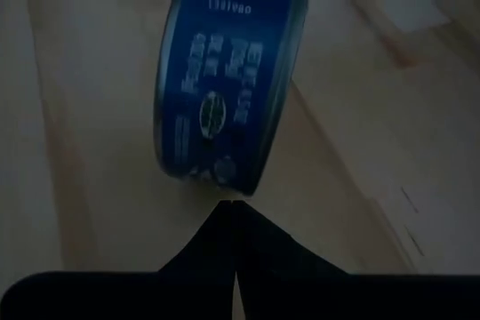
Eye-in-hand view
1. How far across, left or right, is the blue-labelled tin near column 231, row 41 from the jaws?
0.4cm to the left
